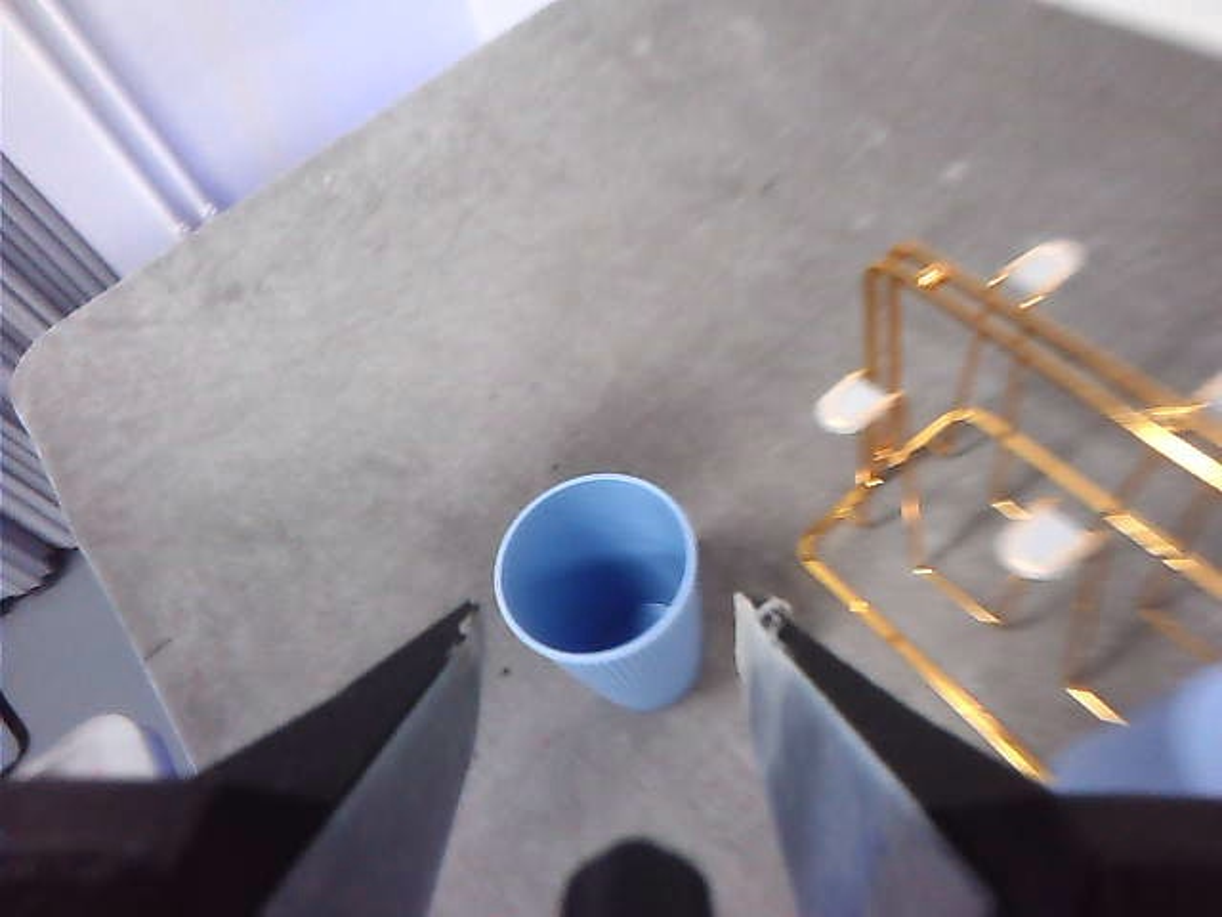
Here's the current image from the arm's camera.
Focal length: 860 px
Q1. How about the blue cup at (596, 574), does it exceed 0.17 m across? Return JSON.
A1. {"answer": false}

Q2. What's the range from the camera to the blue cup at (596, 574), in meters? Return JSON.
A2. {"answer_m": 0.419}

